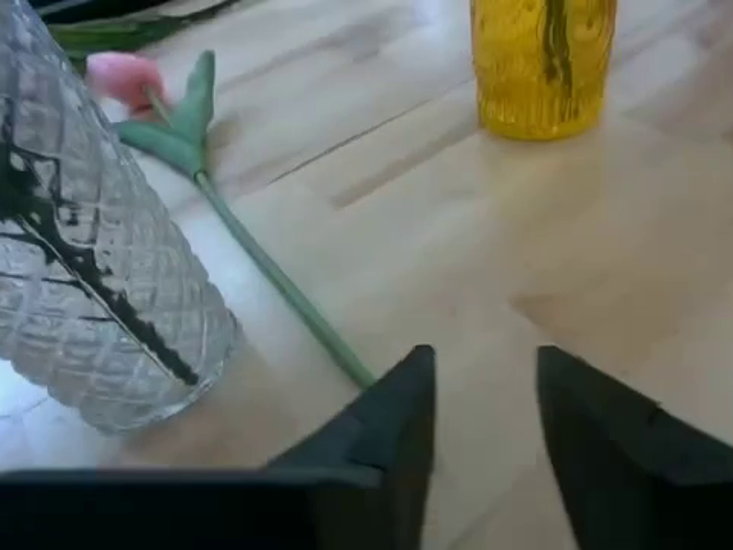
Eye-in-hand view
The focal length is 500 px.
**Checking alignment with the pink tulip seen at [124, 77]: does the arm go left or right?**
It's left for the pink tulip seen at [124, 77].

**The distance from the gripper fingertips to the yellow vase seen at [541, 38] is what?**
Looks like 15.2 centimetres.

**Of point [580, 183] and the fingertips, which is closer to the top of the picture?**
Point [580, 183] is nearer the top of the picture than the fingertips.

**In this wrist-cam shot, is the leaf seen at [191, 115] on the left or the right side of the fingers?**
Left, as far as I can tell.

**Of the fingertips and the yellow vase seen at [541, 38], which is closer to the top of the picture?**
The yellow vase seen at [541, 38] is closer to the top edge than the fingertips.

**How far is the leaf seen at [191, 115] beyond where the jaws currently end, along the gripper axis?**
Close to 18.3 centimetres.

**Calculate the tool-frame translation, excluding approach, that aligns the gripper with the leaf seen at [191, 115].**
Go 14.7 centimetres to the left and 4.8 centimetres up.

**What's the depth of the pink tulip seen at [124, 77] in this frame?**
29.3 centimetres or so.

